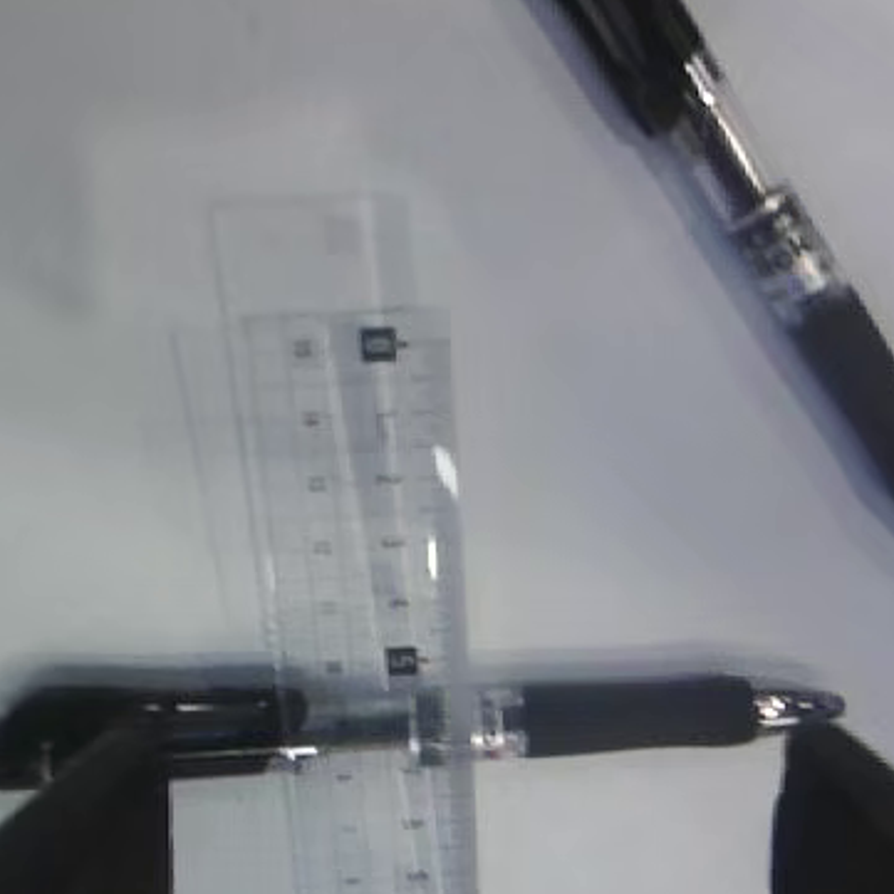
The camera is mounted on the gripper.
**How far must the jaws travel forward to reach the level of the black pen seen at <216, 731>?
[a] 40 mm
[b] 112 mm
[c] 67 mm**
[c] 67 mm

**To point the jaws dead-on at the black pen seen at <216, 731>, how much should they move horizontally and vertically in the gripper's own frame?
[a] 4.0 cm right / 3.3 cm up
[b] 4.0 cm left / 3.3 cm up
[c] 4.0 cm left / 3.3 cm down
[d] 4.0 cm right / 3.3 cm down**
[c] 4.0 cm left / 3.3 cm down

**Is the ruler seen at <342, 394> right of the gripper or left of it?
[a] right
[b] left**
[b] left

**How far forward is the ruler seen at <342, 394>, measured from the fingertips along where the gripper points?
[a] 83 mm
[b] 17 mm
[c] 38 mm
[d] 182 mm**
[a] 83 mm

